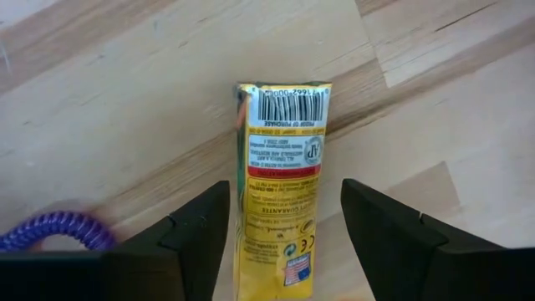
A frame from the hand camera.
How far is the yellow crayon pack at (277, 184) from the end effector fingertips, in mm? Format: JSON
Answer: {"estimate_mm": 8}
